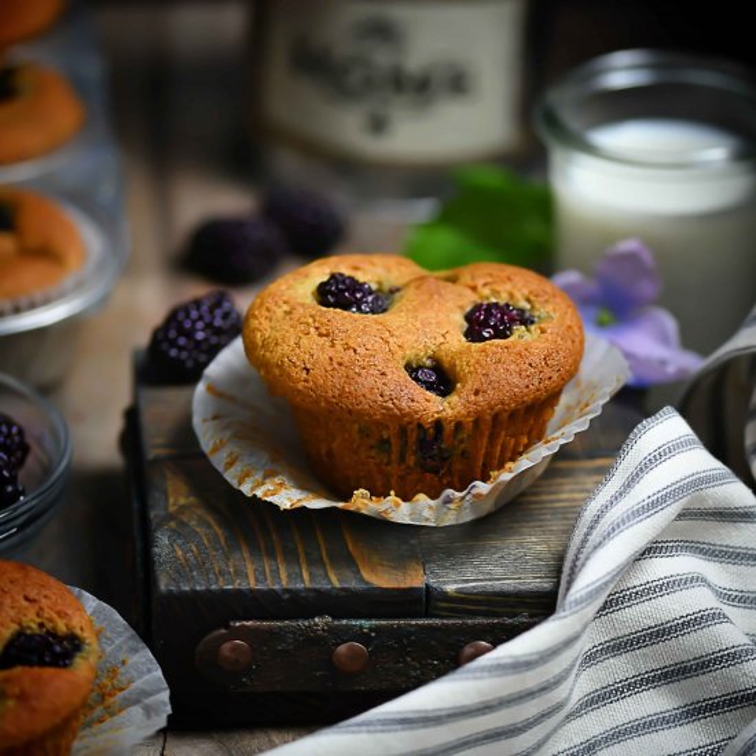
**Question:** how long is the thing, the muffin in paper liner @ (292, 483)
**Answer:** It comes to about 85 mm.

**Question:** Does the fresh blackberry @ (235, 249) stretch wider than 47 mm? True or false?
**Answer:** false

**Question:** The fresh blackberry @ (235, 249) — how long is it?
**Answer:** It comes to about 30 mm.

